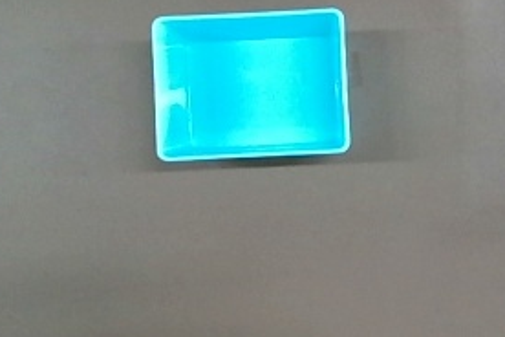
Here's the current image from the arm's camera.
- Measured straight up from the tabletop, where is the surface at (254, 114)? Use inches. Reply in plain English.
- Its height is 0.0 inches.
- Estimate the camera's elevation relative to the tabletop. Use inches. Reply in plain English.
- It's 23.4 inches up.
